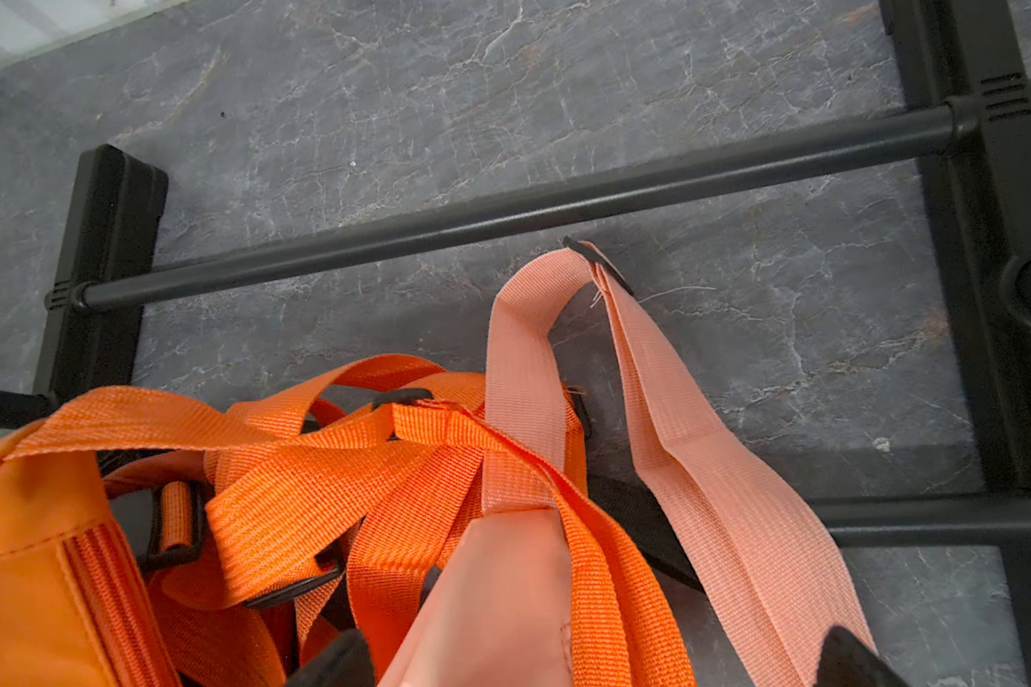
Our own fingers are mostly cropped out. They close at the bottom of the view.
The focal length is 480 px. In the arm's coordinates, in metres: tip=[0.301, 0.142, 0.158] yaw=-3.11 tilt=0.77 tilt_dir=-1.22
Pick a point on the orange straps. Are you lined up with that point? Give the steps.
Orange straps: pixel (407, 449)
Going straight down, the gripper lands at: (675, 585)
Offset right in the picture ~ -0.091 m
Offset up in the picture ~ 0.051 m
Picture right, in the arm's axes = (cos(yaw), sin(yaw)) = (cos(-3.11), sin(-3.11)) = (-1.000, -0.032)
Picture up, in the arm's axes = (-sin(yaw), cos(yaw)) = (0.032, -1.000)
Move = offset right * picture right + offset up * picture up = -0.091 * (-1.000, -0.032) + 0.051 * (0.032, -1.000) = (0.093, -0.048) m
New position = tip + move = (0.301, 0.142) + (0.093, -0.048) = (0.394, 0.094) m
Length of the move = sqrt(0.093**2 + (-0.048)**2) = 0.105 m
Lined up (within 0.02 m)? 0.105 >= 0.02, so no
